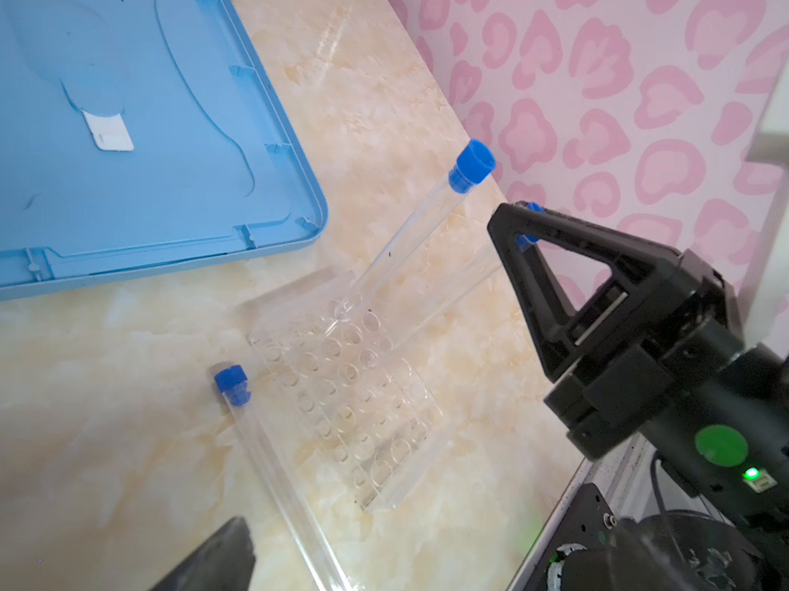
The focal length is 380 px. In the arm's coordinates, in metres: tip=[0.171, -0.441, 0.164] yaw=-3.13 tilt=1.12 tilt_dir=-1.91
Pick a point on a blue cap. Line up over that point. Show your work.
Blue cap: pixel (476, 162)
Going straight down, the gripper lands at: (255, 558)
Offset right in the picture ≈ 0.022 m
Offset up in the picture ≈ 0.142 m
Picture right, in the arm's axes = (cos(yaw), sin(yaw)) = (cos(-3.13), sin(-3.13)) = (-1.000, -0.012)
Picture up, in the arm's axes = (-sin(yaw), cos(yaw)) = (0.012, -1.000)
Move = offset right · picture right + offset up · picture up = 0.022 · (-1.000, -0.012) + 0.142 · (0.012, -1.000) = (-0.020, -0.142) m
Goal = tip + move = (0.171, -0.441) + (-0.020, -0.142) = (0.151, -0.583) m
Length of the move = √((-0.020)² + (-0.142)²) = 0.143 m
Lined up before moving (within 0.02 m)? 0.143 ≥ 0.02, so no
